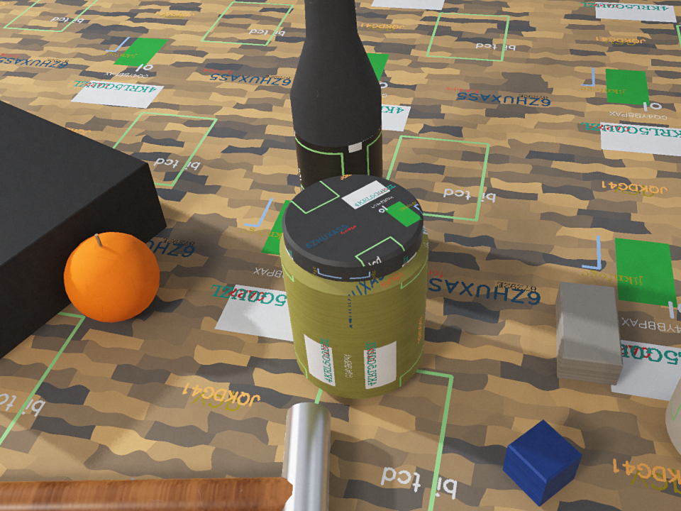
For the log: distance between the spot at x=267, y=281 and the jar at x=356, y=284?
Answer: 0.166 meters.
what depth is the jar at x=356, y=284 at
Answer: 0.374 meters.
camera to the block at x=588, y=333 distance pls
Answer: 0.446 meters.
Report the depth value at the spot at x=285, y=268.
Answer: 0.393 meters.
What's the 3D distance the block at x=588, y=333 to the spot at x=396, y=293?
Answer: 0.145 meters.
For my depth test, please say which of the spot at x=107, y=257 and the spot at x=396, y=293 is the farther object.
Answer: The spot at x=107, y=257.
